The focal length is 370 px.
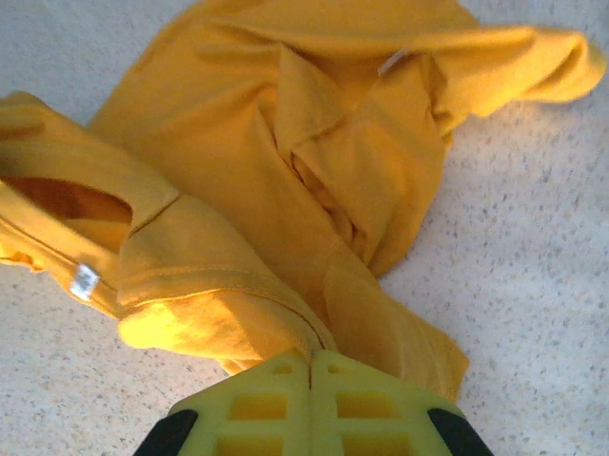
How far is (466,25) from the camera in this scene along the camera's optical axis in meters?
0.28

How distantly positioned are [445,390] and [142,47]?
0.41m

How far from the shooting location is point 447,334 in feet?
0.75

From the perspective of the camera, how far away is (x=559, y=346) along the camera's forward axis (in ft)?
0.69

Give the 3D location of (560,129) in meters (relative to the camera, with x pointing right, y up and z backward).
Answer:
(0.170, 0.068, -0.245)

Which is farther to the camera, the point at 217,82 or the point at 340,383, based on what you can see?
the point at 217,82

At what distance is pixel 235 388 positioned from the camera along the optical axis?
72mm

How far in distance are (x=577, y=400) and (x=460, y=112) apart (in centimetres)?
18.4

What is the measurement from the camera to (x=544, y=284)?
222mm

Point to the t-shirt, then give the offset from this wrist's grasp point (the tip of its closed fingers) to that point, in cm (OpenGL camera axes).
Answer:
(248, 161), offset (-4.4, 8.7, -18.7)

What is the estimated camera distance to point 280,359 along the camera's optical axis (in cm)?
8.4

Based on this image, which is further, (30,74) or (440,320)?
(30,74)

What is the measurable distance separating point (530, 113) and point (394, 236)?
5.08 inches

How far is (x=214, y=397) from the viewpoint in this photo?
0.223ft

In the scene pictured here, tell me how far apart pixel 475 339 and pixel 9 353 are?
368 millimetres

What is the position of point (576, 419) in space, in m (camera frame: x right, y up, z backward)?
(0.146, -0.102, -0.199)

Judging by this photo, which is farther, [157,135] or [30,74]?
[30,74]

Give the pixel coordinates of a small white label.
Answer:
(84, 279)

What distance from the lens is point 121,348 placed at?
287 millimetres
